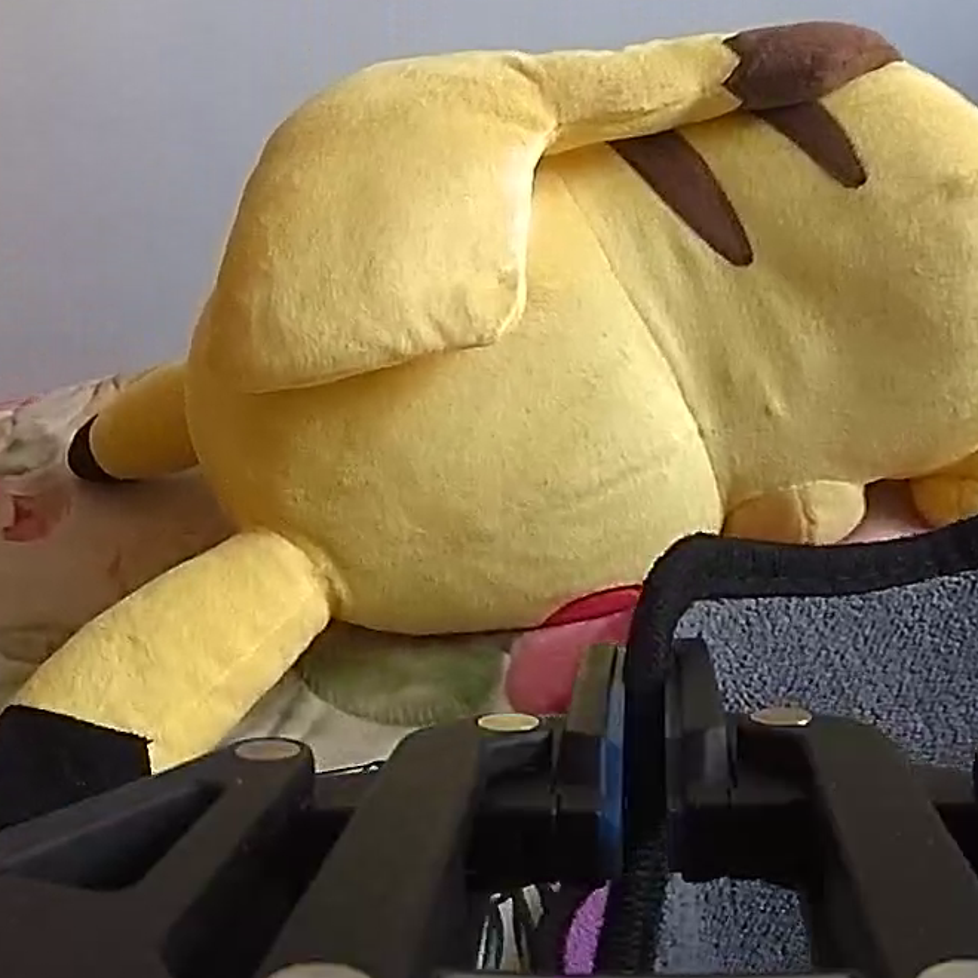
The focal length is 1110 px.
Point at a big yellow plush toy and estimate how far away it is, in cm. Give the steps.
Pixel: (532, 318)
Edges: (361, 71), (537, 620)
Apparent size = √((537 - 361)² + (620 - 71)²) = 577 px
Physical size ≈ 22.4 cm
Distance from the camera = focal length × physical size / apparent size = 1110 × 22.4 / 577 = 43.1 cm
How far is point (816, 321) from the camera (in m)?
0.438
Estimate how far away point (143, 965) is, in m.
0.059
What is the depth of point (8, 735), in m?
0.314
